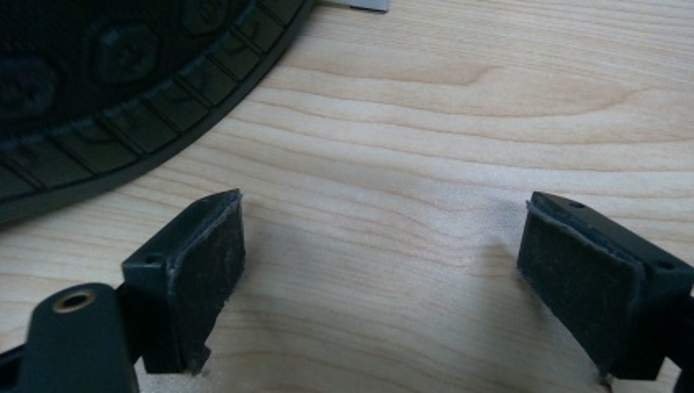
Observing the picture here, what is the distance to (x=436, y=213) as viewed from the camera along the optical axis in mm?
118

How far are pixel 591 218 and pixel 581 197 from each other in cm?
5.2

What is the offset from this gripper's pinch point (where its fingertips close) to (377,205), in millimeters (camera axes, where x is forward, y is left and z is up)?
(8, -2, 3)

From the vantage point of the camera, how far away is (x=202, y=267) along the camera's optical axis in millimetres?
72

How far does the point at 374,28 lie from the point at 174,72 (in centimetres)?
8.3

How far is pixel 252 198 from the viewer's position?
0.120m

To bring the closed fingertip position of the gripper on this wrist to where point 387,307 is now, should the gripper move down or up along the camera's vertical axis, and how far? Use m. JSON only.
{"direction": "down", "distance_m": 0.027}

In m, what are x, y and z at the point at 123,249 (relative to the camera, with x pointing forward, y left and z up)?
(0.116, 0.073, -0.018)

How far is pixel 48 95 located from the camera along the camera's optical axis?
10.8cm

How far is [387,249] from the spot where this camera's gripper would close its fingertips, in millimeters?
11

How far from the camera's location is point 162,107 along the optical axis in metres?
0.125

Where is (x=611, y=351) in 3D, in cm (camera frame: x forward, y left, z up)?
(6.6, -5.0, -2.9)

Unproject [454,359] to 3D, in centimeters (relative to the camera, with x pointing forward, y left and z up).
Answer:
(10.2, -3.1, -4.7)

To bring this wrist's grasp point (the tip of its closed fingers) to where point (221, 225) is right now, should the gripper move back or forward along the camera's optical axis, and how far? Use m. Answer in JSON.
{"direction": "back", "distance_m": 0.031}

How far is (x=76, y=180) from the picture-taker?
11.5 centimetres

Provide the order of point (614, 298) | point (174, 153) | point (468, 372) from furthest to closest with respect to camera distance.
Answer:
point (174, 153), point (468, 372), point (614, 298)

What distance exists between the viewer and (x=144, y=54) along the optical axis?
0.118 metres

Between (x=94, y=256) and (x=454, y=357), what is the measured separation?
117 millimetres

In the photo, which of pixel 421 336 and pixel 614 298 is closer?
pixel 614 298

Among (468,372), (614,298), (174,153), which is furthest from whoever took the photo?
(174,153)

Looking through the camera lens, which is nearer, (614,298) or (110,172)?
(614,298)

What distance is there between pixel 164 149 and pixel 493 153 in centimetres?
11.6

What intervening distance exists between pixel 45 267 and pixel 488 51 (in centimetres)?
17.9

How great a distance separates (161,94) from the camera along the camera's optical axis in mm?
125

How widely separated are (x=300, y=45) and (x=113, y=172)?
0.285 ft

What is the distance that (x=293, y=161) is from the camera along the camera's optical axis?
127 millimetres

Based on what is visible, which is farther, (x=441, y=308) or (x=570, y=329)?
(x=441, y=308)
